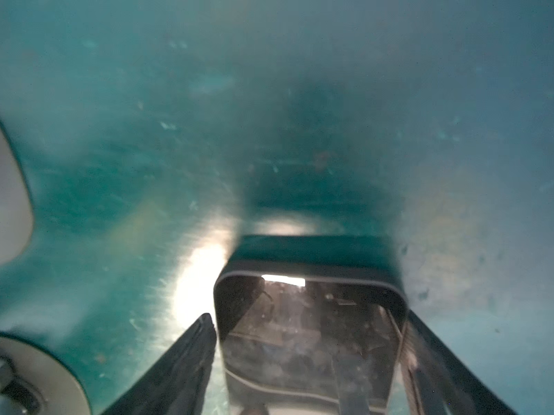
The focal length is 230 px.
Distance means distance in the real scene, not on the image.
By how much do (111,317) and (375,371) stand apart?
0.386 feet

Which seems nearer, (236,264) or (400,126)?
(400,126)

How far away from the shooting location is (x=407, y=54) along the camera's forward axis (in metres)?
0.06

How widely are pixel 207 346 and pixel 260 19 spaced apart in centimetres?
10.5

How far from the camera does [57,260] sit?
0.363 ft

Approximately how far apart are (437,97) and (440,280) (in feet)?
0.20

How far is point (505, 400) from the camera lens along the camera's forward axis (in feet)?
0.33

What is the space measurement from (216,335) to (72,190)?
7.6 centimetres

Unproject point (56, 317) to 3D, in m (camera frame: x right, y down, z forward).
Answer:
(-0.102, 0.048, 0.125)

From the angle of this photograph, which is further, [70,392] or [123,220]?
[70,392]

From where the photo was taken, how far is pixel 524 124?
5.9 centimetres

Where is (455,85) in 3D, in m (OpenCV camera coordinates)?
(0.051, -0.033, 0.059)

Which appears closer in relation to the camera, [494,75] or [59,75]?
[494,75]

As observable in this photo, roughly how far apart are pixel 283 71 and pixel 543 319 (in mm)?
128

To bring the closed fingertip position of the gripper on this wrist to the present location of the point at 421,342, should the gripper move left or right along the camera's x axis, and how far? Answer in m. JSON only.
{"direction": "right", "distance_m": 0.038}

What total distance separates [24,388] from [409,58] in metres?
0.22

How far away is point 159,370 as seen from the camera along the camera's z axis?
0.07 meters

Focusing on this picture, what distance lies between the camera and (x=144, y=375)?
0.07 m

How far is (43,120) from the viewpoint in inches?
3.42

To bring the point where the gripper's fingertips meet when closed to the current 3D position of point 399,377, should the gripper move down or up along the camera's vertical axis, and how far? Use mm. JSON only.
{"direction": "down", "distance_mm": 26}

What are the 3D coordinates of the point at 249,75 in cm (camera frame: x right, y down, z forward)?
(-0.8, -3.7, 6.9)

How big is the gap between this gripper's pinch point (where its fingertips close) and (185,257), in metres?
0.05

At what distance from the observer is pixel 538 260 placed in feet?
0.24

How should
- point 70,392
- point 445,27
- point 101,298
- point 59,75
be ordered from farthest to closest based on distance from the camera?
1. point 70,392
2. point 101,298
3. point 59,75
4. point 445,27

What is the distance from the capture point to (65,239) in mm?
105

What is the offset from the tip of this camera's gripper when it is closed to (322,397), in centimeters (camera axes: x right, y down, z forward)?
(1.0, 3.0, 0.4)

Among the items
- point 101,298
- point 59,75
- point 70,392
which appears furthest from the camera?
point 70,392
